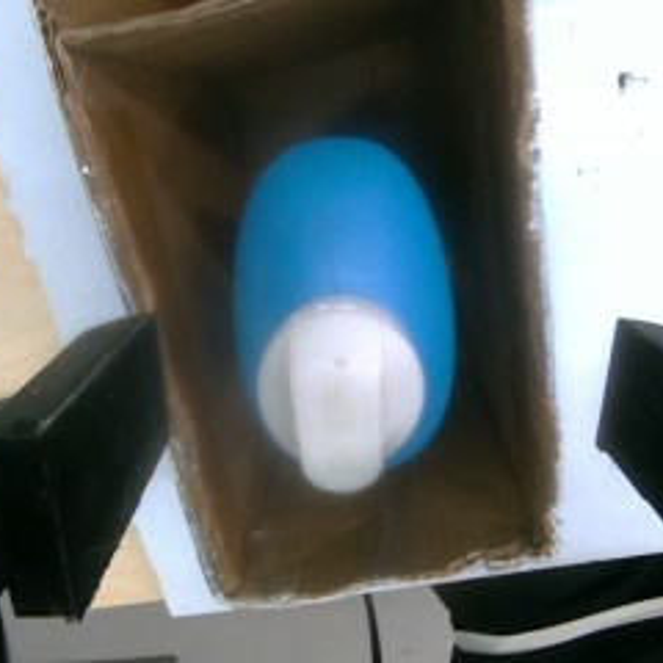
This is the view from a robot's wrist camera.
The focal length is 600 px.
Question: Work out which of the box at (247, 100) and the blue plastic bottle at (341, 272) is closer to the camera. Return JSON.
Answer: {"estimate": "blue plastic bottle"}

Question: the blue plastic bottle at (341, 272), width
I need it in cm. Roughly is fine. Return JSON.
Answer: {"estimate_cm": 5}

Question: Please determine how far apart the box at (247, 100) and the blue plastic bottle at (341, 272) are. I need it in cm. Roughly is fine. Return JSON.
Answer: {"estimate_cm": 18}

